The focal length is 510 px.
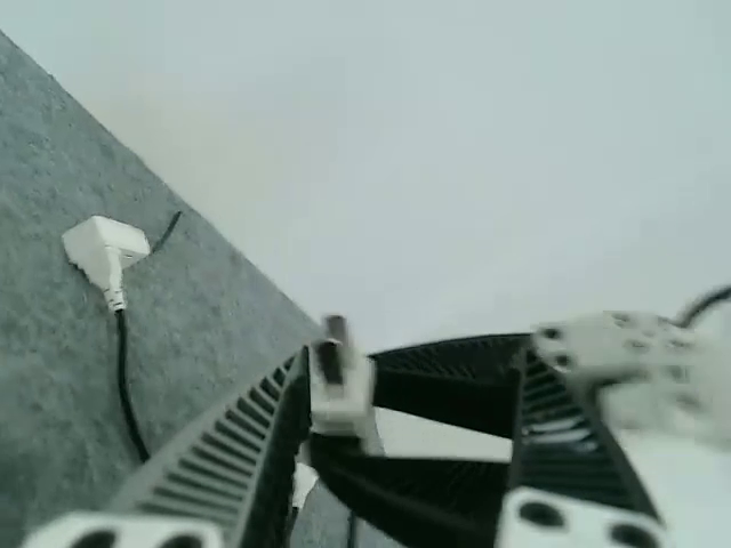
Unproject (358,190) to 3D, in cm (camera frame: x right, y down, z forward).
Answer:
(-0.6, -9.3, 56.1)

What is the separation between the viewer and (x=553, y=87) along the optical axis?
521mm

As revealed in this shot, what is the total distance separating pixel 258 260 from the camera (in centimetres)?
60.6

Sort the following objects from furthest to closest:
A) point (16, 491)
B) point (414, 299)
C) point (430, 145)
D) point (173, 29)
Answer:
point (414, 299)
point (430, 145)
point (173, 29)
point (16, 491)

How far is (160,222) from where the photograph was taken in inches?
17.61

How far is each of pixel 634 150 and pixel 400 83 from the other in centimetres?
32.7

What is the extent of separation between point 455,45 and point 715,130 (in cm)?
39.0

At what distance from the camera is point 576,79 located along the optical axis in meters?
0.520

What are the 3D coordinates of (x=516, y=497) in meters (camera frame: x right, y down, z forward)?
(0.023, 0.034, 0.078)

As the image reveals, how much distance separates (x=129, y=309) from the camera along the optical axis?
0.347 meters

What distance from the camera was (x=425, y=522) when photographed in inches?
4.43

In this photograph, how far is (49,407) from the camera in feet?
0.817

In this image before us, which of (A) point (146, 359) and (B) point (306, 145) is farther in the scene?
(B) point (306, 145)

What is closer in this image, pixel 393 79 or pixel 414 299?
pixel 393 79

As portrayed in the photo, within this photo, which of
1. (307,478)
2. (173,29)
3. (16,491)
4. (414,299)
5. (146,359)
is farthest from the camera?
(414,299)

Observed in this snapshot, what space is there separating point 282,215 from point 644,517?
1.684 ft

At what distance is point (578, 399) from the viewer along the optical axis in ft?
0.349

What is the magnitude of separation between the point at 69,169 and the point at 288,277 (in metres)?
0.315

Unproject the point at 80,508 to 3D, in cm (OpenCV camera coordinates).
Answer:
(-13.0, 10.8, 23.7)

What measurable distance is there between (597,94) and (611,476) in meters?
0.548

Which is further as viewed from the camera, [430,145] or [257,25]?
[430,145]

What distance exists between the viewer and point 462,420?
6.09 inches

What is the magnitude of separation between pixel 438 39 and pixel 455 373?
0.386m
